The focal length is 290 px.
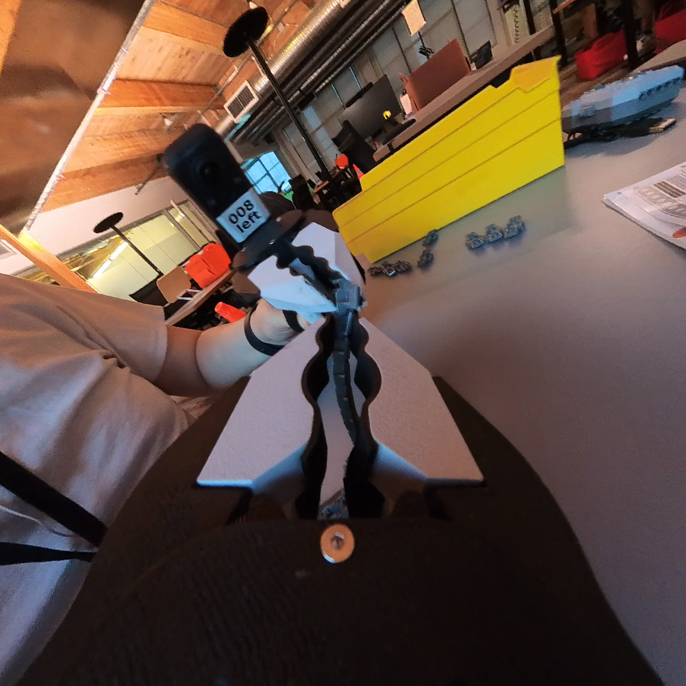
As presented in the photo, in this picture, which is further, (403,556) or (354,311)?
(354,311)

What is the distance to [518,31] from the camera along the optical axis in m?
4.556

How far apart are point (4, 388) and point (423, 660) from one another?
13.91 inches

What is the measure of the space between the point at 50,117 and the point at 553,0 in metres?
6.088

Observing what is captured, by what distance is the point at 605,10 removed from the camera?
110.71 inches

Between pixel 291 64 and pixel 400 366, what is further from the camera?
pixel 291 64

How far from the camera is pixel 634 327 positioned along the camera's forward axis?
151 mm

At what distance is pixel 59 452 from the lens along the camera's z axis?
0.817 ft

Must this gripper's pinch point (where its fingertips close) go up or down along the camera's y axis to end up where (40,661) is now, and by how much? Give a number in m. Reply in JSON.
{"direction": "down", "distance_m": 0.059}

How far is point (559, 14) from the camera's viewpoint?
10.994 ft

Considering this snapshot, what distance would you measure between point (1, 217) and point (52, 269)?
76.3 cm

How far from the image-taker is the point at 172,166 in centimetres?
19.5

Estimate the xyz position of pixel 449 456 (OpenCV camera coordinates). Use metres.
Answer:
(0.026, 0.027, 0.069)

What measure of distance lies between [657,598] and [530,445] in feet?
0.193

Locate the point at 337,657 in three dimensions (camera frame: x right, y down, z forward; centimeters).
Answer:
(-0.1, 4.2, 3.9)

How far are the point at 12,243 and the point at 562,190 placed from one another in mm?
5344

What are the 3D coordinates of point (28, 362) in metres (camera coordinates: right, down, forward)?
(-0.285, 0.018, 0.261)

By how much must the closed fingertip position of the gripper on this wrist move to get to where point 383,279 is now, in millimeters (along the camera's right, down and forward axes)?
(58, -75, 245)

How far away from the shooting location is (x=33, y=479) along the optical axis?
0.728ft

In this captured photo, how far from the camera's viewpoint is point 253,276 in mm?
208

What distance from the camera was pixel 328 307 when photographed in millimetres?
149

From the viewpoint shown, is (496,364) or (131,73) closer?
(496,364)

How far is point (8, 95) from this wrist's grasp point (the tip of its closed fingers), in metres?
4.537

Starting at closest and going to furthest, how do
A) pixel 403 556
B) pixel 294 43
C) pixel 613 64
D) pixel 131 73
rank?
1. pixel 403 556
2. pixel 613 64
3. pixel 131 73
4. pixel 294 43

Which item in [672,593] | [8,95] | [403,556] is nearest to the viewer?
[403,556]

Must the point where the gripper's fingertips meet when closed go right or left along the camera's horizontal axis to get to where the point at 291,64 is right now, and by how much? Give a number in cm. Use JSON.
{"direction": "left", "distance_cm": 88.5}

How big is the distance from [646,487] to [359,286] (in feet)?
0.459
